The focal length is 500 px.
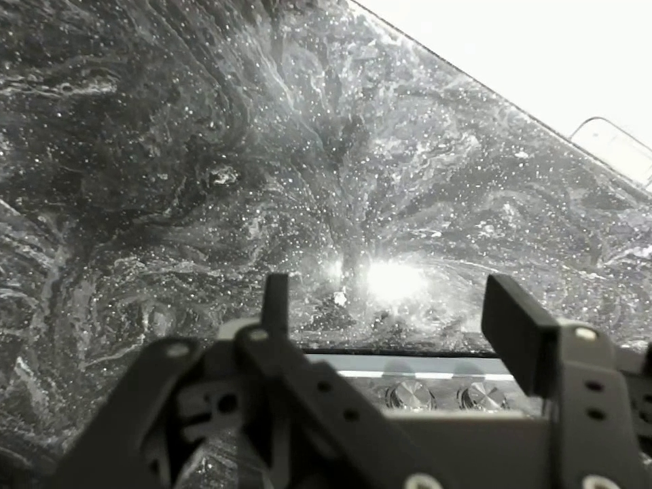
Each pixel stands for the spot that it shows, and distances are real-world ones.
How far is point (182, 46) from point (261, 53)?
46 millimetres

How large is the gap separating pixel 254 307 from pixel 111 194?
13.7 centimetres

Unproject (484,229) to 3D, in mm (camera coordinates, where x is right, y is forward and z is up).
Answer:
(116, 374, 11)

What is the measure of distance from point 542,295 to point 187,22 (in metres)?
0.33

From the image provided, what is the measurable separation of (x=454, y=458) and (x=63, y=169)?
317 mm

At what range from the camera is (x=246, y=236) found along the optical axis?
1.174 feet

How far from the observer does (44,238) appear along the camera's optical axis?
349mm

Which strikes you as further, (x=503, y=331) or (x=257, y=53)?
(x=257, y=53)

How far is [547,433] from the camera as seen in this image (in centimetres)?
9.4

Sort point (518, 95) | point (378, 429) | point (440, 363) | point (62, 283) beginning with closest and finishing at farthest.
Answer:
point (378, 429) → point (518, 95) → point (62, 283) → point (440, 363)

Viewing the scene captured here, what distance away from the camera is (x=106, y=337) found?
40.3 cm

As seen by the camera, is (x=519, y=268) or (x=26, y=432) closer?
(x=519, y=268)

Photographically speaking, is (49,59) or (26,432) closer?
(49,59)

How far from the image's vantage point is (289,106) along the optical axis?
308 millimetres

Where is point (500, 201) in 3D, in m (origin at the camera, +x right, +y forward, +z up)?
(0.123, 0.361, 0.030)

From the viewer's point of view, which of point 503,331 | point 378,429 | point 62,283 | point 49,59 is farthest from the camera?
point 62,283

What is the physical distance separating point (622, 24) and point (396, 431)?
312 mm

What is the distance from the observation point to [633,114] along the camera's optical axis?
0.33m

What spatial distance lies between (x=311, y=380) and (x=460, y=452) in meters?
0.03

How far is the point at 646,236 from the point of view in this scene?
0.39 m

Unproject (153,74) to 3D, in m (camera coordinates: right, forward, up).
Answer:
(-0.102, 0.290, 0.101)

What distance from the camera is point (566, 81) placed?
1.040 feet

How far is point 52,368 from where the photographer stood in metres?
0.42
